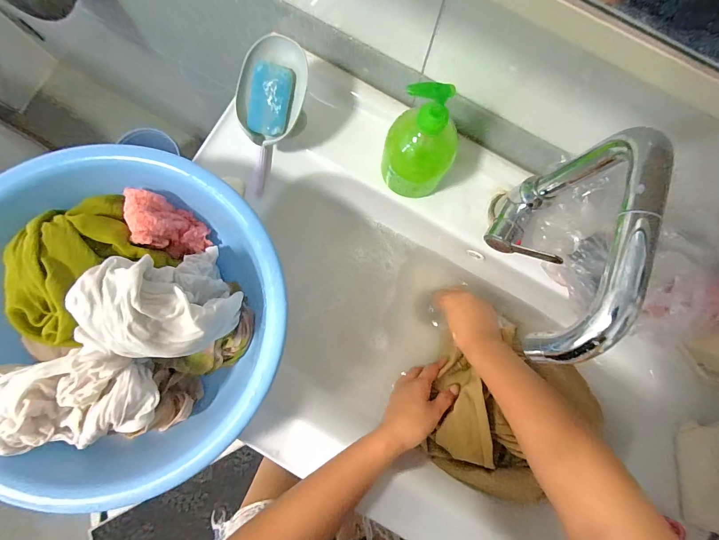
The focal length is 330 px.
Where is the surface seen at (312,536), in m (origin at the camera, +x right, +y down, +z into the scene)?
(-0.043, 0.243, 0.305)

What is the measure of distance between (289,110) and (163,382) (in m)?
0.344

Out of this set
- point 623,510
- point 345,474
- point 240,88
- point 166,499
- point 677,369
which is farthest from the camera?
point 166,499

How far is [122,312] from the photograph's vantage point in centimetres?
28.1

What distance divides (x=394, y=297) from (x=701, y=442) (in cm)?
41.1

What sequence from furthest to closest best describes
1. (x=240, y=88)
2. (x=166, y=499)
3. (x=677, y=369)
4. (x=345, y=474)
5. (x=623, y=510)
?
(x=166, y=499) → (x=677, y=369) → (x=240, y=88) → (x=345, y=474) → (x=623, y=510)

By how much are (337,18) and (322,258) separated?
0.325 m

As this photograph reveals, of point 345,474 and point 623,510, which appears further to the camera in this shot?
point 345,474

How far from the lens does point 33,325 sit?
0.330 m

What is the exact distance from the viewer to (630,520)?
23.7 centimetres

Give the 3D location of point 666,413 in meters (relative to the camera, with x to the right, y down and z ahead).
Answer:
(0.396, 0.185, 0.431)

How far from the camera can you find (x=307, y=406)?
44.2 centimetres

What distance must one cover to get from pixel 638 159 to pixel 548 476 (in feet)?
0.873

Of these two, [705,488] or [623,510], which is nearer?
[623,510]

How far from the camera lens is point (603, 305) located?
205 millimetres

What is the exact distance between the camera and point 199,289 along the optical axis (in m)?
0.353

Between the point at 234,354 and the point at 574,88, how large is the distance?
1.581 feet

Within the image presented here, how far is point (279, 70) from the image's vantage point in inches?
14.85

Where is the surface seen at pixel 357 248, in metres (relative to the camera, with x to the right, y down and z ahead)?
(-0.003, -0.032, 0.511)

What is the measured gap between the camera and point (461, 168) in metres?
0.448

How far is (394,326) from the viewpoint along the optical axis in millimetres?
508

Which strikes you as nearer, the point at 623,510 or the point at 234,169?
the point at 623,510
